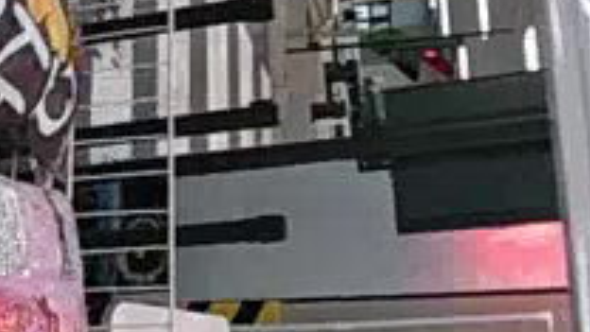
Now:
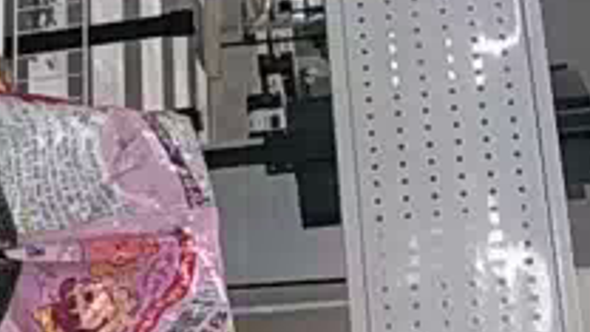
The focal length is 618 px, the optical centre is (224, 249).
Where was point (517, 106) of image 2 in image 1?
out of view
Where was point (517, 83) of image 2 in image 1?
out of view
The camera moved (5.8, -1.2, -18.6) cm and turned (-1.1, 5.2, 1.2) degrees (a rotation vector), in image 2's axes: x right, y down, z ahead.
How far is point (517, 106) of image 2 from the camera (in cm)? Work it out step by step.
Same point in image 1: out of view, so can't triangulate
Estimated depth ≈ 55.1 cm
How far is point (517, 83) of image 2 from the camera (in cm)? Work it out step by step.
Same point in image 1: out of view, so can't triangulate
Estimated depth ≈ 55.6 cm
